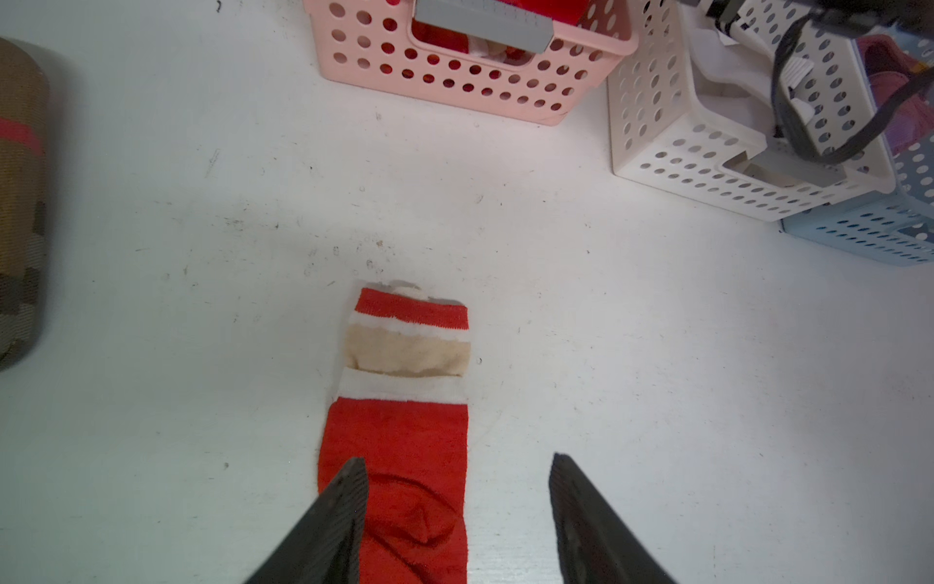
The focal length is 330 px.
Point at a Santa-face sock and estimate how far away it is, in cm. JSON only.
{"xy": [397, 416], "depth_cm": 18.8}
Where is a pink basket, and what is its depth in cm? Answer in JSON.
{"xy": [371, 53], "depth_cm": 21.0}
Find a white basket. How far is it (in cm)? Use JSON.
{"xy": [673, 140], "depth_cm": 24.1}
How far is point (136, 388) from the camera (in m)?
0.163
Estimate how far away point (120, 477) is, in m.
0.153
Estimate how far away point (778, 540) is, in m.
0.248
